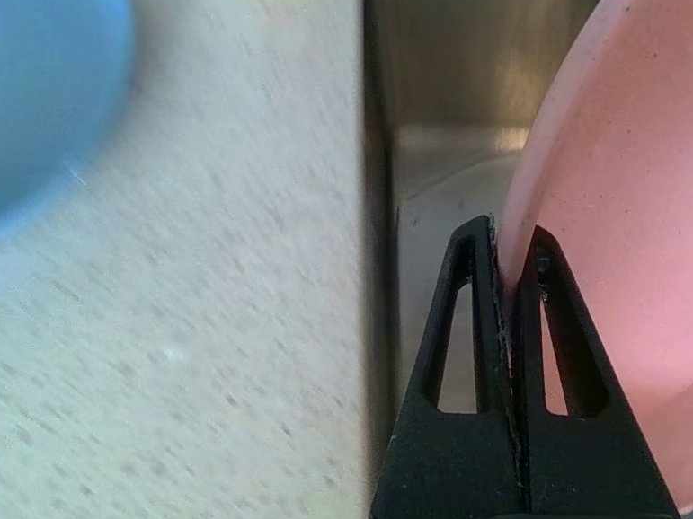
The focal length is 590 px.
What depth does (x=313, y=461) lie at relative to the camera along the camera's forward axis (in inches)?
10.27

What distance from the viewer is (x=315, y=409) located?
0.267m

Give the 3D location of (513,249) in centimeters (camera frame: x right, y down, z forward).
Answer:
(3.1, -0.2, 10.6)

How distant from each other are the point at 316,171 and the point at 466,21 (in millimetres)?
177

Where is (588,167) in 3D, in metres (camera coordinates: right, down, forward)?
(0.057, -0.022, 0.130)

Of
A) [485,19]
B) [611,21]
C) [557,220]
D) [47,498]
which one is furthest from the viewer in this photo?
[485,19]

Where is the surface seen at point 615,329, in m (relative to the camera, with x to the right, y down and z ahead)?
(0.076, 0.020, 0.157)

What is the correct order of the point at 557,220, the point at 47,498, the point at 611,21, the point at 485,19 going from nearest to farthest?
1. the point at 611,21
2. the point at 557,220
3. the point at 47,498
4. the point at 485,19

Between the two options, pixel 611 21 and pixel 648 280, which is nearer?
pixel 611 21

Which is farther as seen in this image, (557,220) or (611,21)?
(557,220)

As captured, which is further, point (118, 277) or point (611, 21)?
point (118, 277)

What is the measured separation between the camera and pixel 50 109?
322 millimetres

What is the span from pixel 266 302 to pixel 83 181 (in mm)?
109

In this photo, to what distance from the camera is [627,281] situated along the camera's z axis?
15.2 centimetres

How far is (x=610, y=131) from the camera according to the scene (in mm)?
128

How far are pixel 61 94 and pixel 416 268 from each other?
290 mm

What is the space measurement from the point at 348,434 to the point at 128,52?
224 millimetres

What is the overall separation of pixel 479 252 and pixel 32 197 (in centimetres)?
25.6

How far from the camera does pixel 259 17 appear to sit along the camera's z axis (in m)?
0.343

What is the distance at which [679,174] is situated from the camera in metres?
0.143

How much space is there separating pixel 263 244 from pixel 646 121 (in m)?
0.195

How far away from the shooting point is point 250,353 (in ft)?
0.902

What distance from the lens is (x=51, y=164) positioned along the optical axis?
30.9 cm
